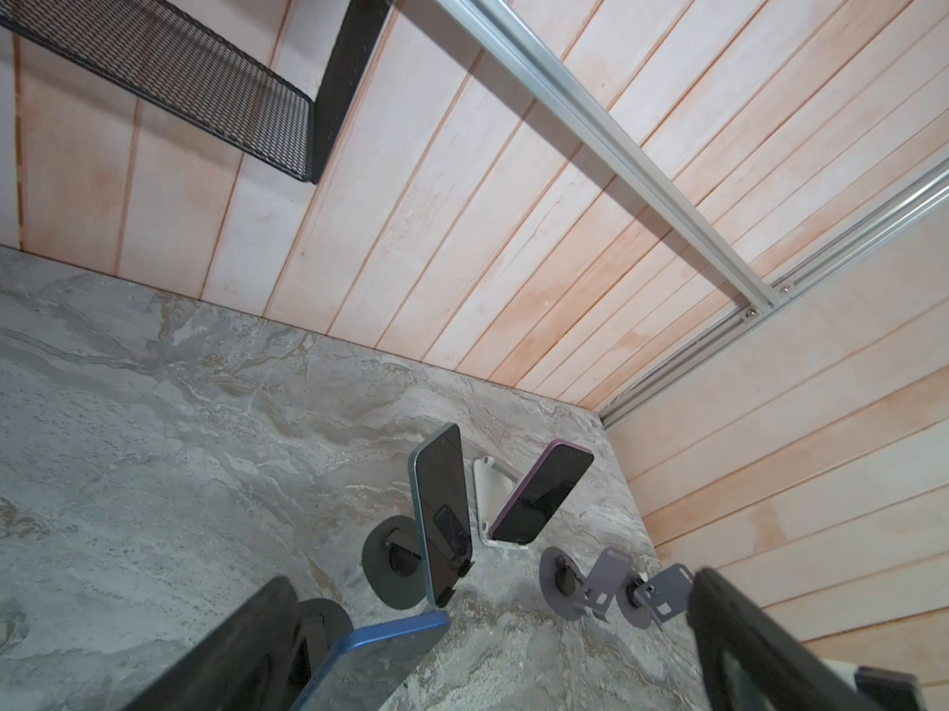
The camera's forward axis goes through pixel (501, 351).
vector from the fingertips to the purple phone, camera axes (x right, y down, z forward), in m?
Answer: (0.054, 0.095, 0.382)
